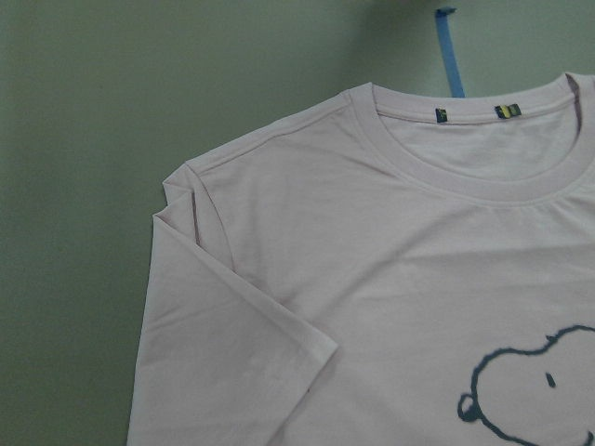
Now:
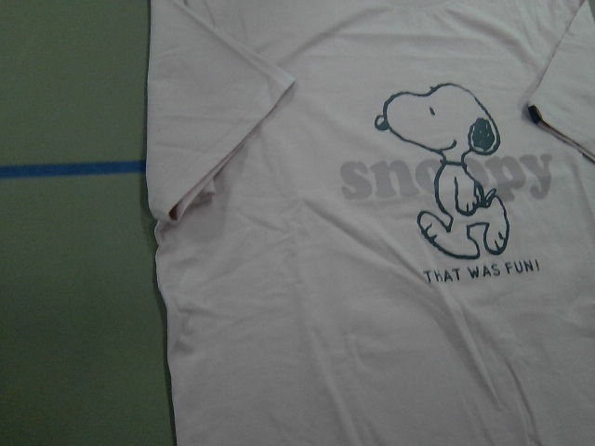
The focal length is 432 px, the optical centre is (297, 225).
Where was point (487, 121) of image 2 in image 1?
out of view
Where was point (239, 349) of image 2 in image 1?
out of view
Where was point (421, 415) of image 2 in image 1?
out of view
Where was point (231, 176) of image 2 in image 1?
out of view
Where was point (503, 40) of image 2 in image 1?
out of view
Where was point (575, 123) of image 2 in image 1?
out of view
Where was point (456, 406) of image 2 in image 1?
out of view
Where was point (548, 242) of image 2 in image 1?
out of view
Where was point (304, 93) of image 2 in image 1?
[352, 367]
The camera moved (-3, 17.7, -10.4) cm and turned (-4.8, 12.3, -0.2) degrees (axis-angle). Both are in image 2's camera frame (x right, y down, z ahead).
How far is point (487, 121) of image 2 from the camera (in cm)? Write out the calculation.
Match in image 1: out of view, so can't triangulate
Depth ≈ 40.3 cm
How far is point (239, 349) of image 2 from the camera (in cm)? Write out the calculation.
Match in image 1: out of view, so can't triangulate
Depth ≈ 29.8 cm
